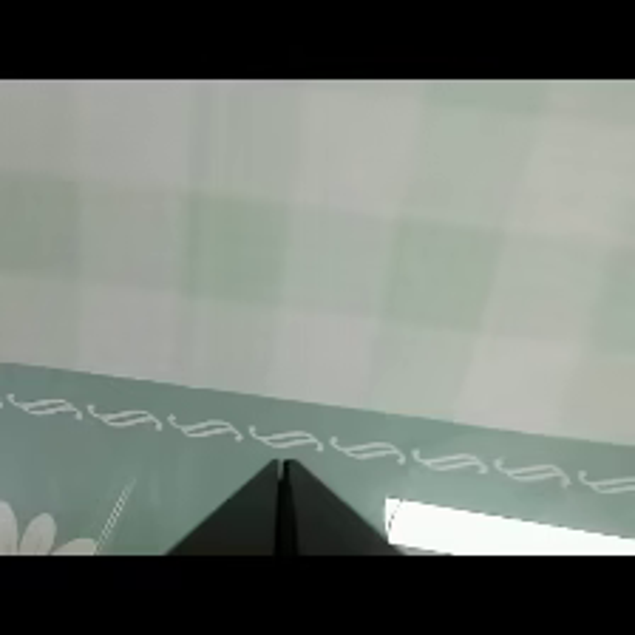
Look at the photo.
Relative to the camera, point <284, 503> sits at a depth of 17 centimetres.
The camera's distance to point <259, 500> comes out to 16 centimetres.
Relative to the camera, point <321, 520> sits at a depth of 15 centimetres.
Of point <333, 537> and point <282, 489>, the one farther from the camera is point <282, 489>.
The range from the camera to point <330, 503> is 16 centimetres.
